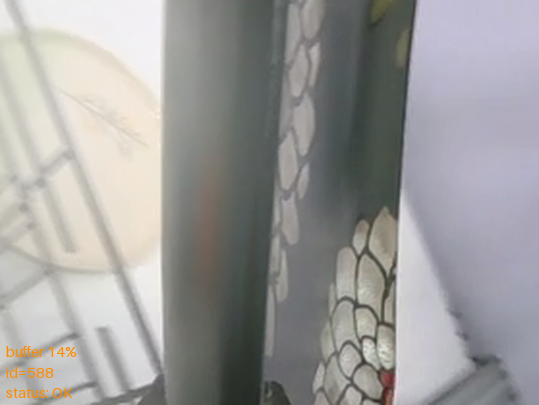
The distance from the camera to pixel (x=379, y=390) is 247 mm.
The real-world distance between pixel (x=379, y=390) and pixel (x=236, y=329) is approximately 168 mm.
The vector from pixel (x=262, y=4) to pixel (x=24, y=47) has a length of 611 mm.
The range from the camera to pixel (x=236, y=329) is 92 mm.
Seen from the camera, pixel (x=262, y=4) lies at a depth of 84 mm.
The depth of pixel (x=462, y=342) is 919 mm.
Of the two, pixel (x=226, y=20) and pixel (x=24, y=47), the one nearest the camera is pixel (x=226, y=20).
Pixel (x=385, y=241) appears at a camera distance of 243 mm.
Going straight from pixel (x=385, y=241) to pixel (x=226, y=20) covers 168 mm.
